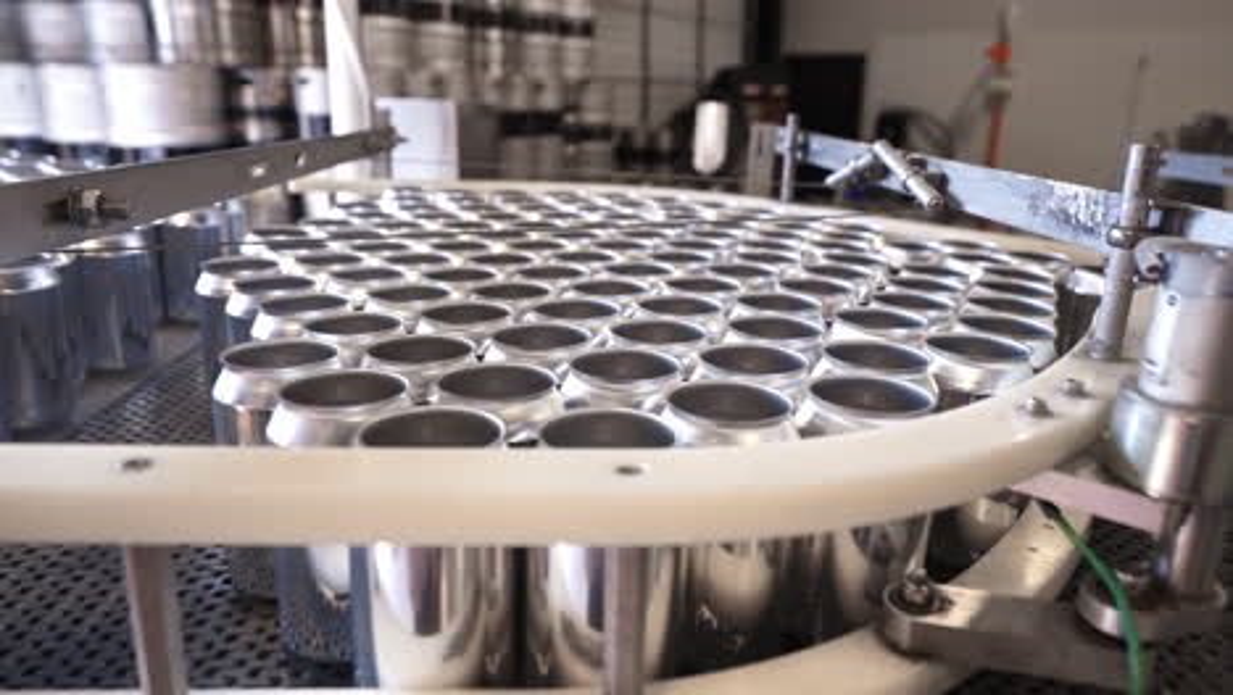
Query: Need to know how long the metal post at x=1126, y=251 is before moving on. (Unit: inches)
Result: ~4.0 inches
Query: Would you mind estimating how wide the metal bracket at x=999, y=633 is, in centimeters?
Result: ~3.1 centimeters
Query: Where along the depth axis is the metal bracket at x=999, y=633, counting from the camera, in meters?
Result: ~0.458 meters
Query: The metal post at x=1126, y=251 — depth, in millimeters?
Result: ~522 millimeters
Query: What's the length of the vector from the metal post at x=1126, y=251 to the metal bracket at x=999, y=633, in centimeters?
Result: ~19.0 centimeters
